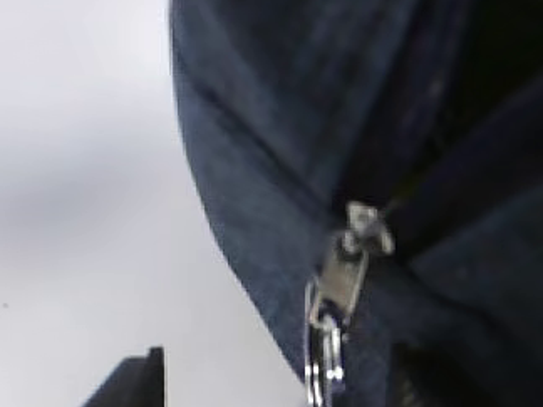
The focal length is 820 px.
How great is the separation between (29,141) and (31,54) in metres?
0.032

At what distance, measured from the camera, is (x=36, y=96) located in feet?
0.799

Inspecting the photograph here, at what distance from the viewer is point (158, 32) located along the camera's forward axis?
25.3 cm

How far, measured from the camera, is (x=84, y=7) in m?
0.261

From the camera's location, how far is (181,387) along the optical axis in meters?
0.196

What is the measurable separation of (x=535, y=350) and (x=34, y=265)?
15.0cm

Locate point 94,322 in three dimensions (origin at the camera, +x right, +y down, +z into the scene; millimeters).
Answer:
(-44, 30, 204)

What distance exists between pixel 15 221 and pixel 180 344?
0.186 feet

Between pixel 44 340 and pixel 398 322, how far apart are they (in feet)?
0.379

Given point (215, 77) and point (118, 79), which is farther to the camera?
point (118, 79)

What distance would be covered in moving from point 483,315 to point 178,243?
132 millimetres

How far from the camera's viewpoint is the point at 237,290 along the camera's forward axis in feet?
0.691

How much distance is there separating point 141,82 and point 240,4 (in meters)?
0.161

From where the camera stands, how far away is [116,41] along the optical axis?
0.830ft

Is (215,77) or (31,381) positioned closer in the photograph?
(215,77)

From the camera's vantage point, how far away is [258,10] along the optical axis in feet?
0.285

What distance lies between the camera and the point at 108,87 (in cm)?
24.4

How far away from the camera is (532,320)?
0.089 m

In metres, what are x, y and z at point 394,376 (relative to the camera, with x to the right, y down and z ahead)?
(0.017, 0.023, 0.110)

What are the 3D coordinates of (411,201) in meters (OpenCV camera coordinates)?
(0.016, 0.000, 0.091)
